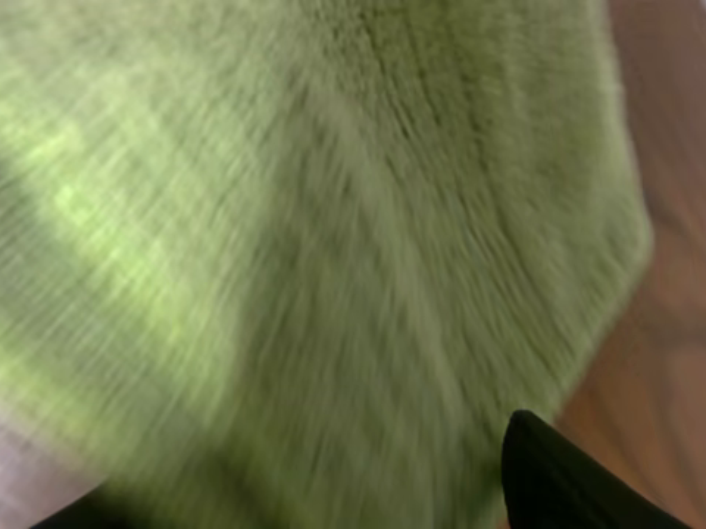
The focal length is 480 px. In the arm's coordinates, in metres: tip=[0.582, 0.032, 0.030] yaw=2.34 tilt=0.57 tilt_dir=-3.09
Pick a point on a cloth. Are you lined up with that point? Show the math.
Cloth: at (269, 227)
Spot straight below the gripper: (309, 386)
Offset right in the picture ≈ -0.011 m
Offset up in the picture ≈ 0.042 m
Picture right, in the arm's axes = (cos(yaw), sin(yaw)) = (cos(2.34), sin(2.34)) = (-0.696, 0.718)
Picture up, in the arm's axes = (-sin(yaw), cos(yaw)) = (-0.718, -0.696)
Move = offset right * picture right + offset up * picture up = -0.011 * (-0.696, 0.718) + 0.042 * (-0.718, -0.696) = (-0.023, -0.037) m
Goal = tip + move = (0.582, 0.032) + (-0.023, -0.037) = (0.559, -0.005) m
Distance to move = sqrt((-0.023)^2 + (-0.037)^2) = 0.044 m
Lined up (within 0.02 m)? 0.044 >= 0.02, so no
